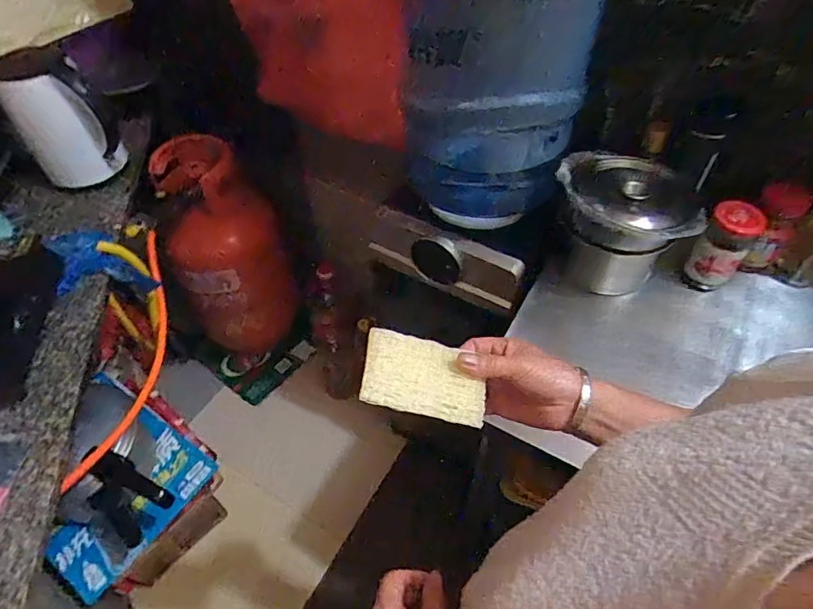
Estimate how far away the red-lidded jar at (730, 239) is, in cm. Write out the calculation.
Endpoints: (750, 203), (691, 286)
Real size ≈ 14.1 cm
Size in pixels = √((750 - 691)² + (286 - 203)²) = 102 px
Focal length ≈ 490 px
Depth = focal length × real size / size in pixels = 490 × 14.1 / 102 = 67.7 cm
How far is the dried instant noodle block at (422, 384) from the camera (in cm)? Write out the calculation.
Endpoints: (364, 365), (486, 391)
Real size ≈ 10.8 cm
Size in pixels = √((486 - 364)² + (391 - 365)²) = 125 px
Depth = focal length × real size / size in pixels = 490 × 10.8 / 125 = 42.3 cm
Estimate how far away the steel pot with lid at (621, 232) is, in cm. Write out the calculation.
Endpoints: (561, 218), (706, 218)
Real size ≈ 21.0 cm
Size in pixels = 706 - 561 = 145 px
Depth = focal length × real size / size in pixels = 490 × 21.0 / 145 = 71.0 cm
